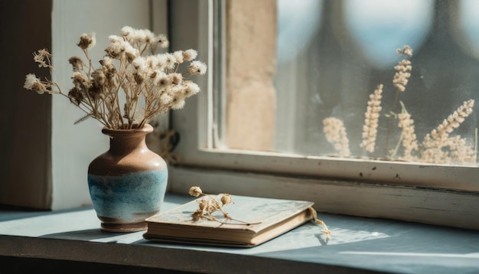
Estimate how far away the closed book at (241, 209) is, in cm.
161.6
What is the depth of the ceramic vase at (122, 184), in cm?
166.0
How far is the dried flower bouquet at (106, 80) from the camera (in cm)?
165.7
